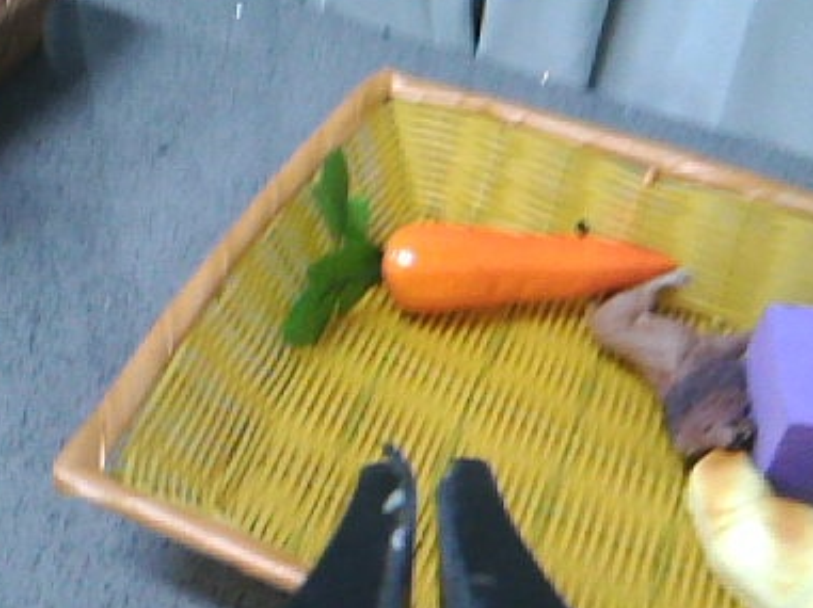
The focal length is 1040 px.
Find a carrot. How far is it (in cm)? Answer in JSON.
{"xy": [442, 265], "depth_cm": 47.3}
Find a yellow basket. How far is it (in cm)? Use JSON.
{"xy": [229, 440], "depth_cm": 41.4}
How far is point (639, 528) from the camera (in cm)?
41.9
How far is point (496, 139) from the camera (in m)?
0.53
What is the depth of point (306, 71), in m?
0.66
